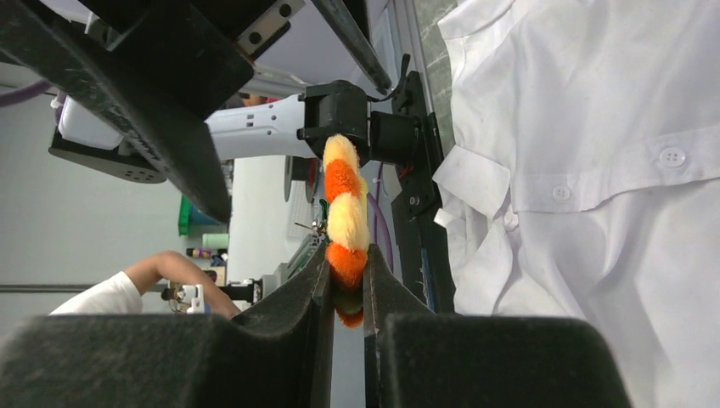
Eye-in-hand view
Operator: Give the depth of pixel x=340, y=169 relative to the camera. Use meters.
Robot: ~0.122 meters
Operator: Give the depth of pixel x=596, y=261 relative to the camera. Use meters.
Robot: ~0.233 meters
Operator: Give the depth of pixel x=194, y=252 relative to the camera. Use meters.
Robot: ~2.639 meters
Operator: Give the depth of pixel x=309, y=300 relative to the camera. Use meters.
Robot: ~0.084 meters
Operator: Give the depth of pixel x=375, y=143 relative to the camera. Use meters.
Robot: ~0.449 meters
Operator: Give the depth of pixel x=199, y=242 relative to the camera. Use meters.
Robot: ~2.692 meters
